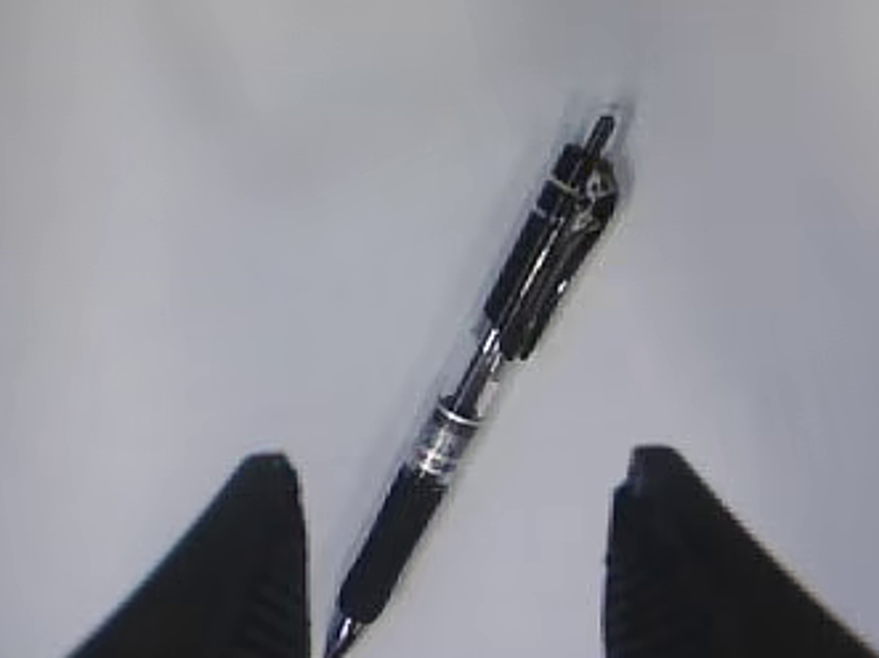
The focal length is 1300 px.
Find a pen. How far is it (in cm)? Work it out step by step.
Pixel: (500, 362)
Edge pixels: (355, 644), (619, 117)
Size in pixels = sqrt((619 - 355)^2 + (644 - 117)^2) = 589 px
Actual size ≈ 14.4 cm
Depth = focal length * actual size / size in pixels = 1300 * 14.4 / 589 = 31.8 cm
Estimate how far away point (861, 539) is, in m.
0.284
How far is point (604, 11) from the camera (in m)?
0.282
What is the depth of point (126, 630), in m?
0.087
